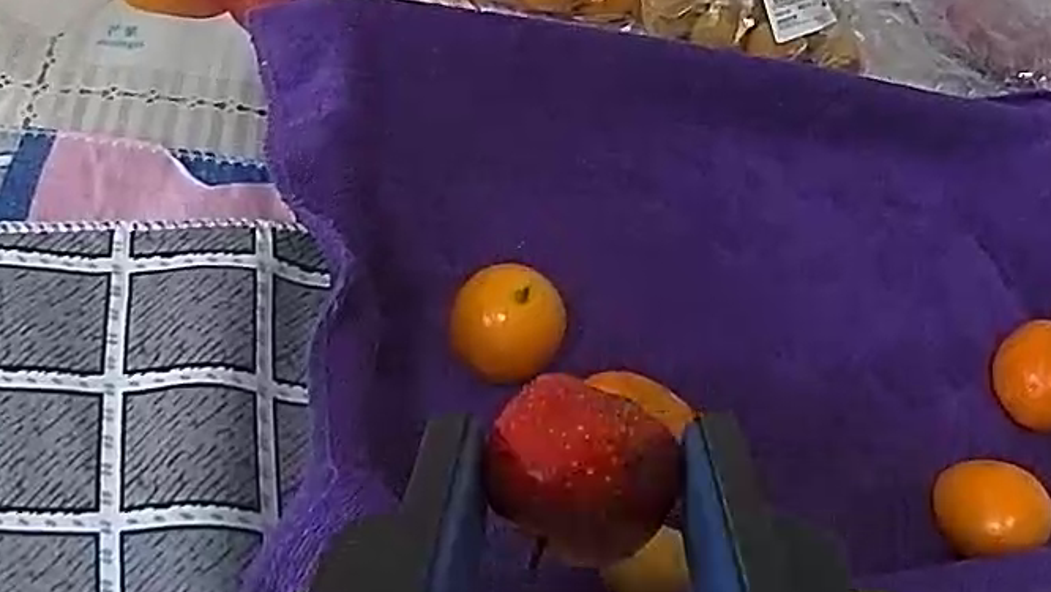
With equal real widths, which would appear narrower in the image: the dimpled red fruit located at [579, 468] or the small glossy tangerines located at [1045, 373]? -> the small glossy tangerines
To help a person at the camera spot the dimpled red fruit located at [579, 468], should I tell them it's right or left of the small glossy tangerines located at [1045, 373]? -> left
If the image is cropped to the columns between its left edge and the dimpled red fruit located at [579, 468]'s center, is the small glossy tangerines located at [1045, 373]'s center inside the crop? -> no
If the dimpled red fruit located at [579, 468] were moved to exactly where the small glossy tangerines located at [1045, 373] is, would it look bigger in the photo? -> no
